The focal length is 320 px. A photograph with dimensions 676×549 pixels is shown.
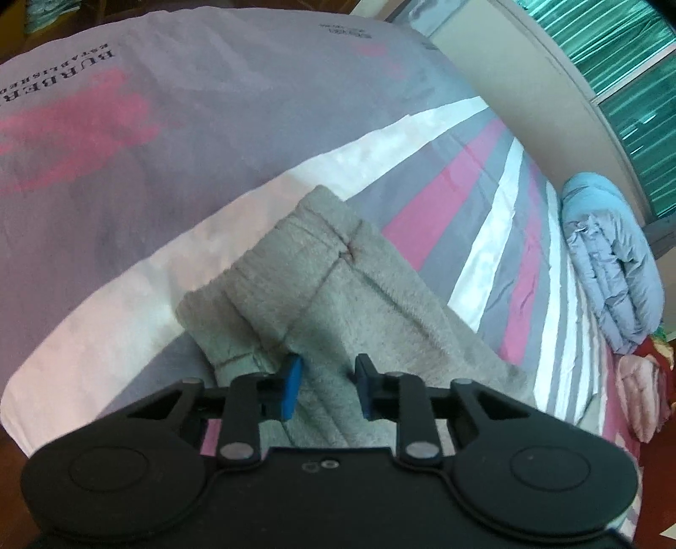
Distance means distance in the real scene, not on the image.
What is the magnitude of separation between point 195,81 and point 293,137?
11.9cm

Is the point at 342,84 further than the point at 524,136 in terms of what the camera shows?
No

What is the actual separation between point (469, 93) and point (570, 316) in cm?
73.2

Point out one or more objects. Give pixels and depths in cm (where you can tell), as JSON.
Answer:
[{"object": "wall", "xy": [528, 85], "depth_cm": 103.1}, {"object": "folded pale blue duvet", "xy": [613, 262]}]

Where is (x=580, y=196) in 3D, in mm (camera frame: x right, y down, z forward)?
(812, -290, 728)

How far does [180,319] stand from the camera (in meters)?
0.16

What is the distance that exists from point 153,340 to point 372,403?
0.13 meters

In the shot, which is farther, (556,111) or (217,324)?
(556,111)

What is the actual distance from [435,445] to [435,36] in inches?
68.10

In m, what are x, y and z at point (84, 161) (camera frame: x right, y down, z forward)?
(-0.176, -0.091, 0.159)

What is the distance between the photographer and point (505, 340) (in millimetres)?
345

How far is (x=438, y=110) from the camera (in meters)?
0.52

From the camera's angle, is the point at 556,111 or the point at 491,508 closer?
the point at 491,508

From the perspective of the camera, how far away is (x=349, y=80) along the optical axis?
0.38m

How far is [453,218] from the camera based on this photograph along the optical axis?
0.38m

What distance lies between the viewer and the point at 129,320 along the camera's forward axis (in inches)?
5.97

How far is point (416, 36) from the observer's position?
0.79 metres

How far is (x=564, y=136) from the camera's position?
3.531ft
